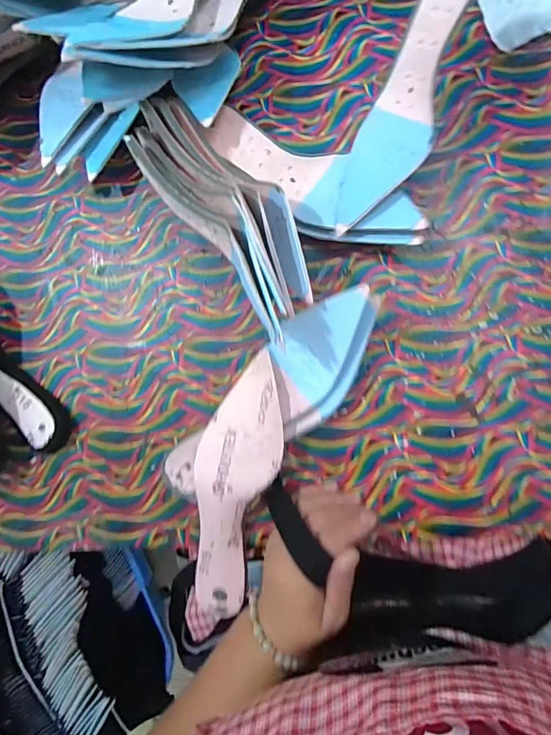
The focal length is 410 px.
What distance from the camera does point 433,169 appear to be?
0.350 meters

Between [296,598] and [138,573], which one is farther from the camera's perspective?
[138,573]

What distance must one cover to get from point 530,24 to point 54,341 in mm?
533

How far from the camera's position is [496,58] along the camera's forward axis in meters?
0.339

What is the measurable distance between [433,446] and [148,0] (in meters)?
0.455

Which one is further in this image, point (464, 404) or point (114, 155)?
point (114, 155)

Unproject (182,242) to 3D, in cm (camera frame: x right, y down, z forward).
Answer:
(-9.1, -12.4, 39.2)

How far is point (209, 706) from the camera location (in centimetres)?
34.8

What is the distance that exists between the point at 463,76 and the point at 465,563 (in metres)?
0.456

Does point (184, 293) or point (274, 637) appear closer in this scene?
point (274, 637)

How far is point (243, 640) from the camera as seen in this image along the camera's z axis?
1.185ft

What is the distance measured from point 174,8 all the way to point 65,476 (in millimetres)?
437

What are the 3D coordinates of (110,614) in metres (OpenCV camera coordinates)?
(-0.376, 0.555, 1.005)

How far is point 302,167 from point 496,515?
0.341 metres

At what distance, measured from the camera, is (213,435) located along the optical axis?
35.3 cm

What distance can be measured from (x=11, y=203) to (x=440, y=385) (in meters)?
0.469

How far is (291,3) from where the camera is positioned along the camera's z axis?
1.211 feet

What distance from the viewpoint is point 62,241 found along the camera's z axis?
0.411 meters

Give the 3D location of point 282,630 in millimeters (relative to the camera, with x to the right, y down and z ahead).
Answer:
(6, 200, 339)

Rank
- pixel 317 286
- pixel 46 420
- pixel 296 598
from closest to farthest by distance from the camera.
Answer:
1. pixel 296 598
2. pixel 317 286
3. pixel 46 420

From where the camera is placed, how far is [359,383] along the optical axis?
0.367m

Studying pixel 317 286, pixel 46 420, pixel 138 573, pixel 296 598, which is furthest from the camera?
pixel 138 573

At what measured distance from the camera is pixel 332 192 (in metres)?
0.343
